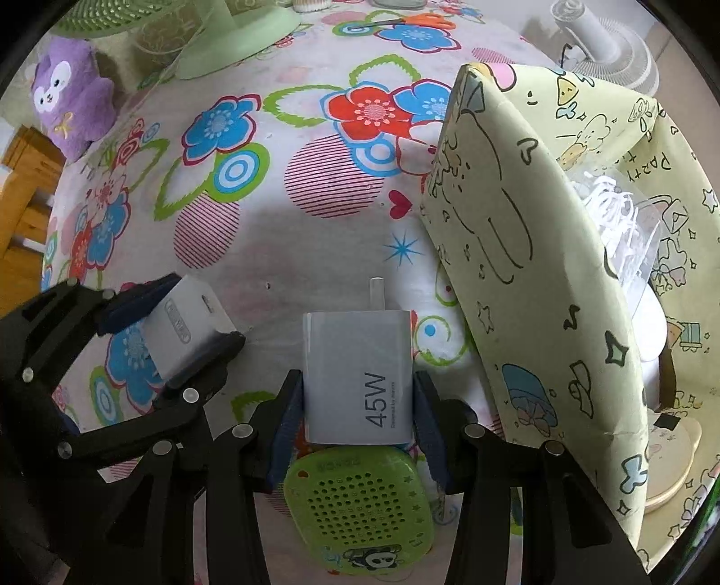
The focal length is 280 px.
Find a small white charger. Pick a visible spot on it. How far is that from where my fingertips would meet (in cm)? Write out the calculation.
Where the fingertips would meet: pixel (360, 384), depth ≈ 12.9 cm
Small white charger: pixel (358, 354), depth ≈ 11.0 cm
Ahead = object depth - fingertip depth = 11.0 - 12.9 = -1.9 cm
Right of the fingertips ≈ -0.1 cm
Down from the fingertips ≈ -1.8 cm
Straight-line distance = sqrt(ahead^2 + right^2 + down^2) = sqrt((-1.9)^2 + (-0.1)^2 + (-1.8)^2) = 2.6 cm
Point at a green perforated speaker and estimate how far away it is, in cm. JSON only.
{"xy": [358, 506], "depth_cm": 11.6}
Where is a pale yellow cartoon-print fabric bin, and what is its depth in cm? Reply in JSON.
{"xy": [521, 250], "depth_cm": 6.1}
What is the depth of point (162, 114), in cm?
18.6
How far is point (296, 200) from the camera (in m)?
0.151
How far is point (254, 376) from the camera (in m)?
0.137
